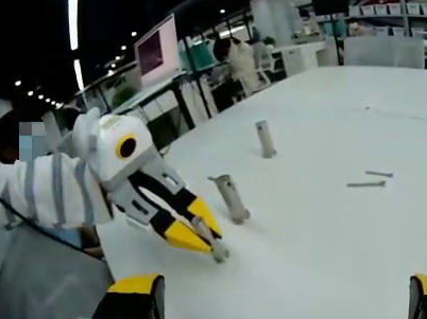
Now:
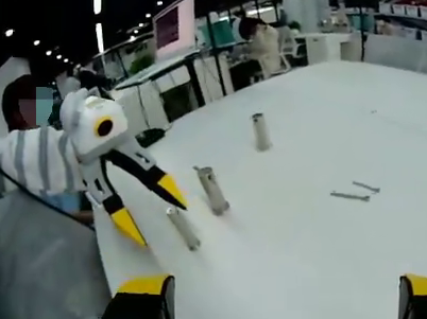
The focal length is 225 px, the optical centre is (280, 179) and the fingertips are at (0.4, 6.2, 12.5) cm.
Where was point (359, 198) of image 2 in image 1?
[376, 185]
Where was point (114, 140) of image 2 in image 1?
[138, 160]
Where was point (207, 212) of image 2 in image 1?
[228, 223]
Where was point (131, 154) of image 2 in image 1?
[157, 175]
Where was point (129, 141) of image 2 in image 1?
[154, 159]
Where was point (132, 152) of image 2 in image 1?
[158, 172]
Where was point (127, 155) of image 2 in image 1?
[154, 176]
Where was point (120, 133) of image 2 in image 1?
[144, 151]
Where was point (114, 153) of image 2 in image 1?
[139, 174]
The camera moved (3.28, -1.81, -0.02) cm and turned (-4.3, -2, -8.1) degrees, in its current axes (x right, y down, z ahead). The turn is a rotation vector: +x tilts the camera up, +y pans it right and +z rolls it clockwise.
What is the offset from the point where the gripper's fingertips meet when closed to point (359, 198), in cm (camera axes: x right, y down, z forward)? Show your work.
In image 1: (376, 185)
Lens distortion: too large to triangulate
Depth by eye ~ 27.1 cm
Right of the camera ~ 10.1 cm
Down from the camera ~ 2.4 cm
Offset = (right, down, depth) - fingertips = (10.1, 2.4, 27.1) - (0.4, 6.2, 12.5) = (9.7, -3.8, 14.6) cm
Would the fingertips close on that exact spot? no
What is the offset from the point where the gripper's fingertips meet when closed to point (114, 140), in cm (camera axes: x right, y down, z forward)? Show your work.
In image 1: (138, 160)
Lens distortion: too large to triangulate
Depth by eye ~ 21.5 cm
Right of the camera ~ -20.1 cm
Down from the camera ~ -4.8 cm
Offset = (right, down, depth) - fingertips = (-20.1, -4.8, 21.5) - (0.4, 6.2, 12.5) = (-20.5, -11.0, 9.0) cm
Would the fingertips close on that exact spot? no
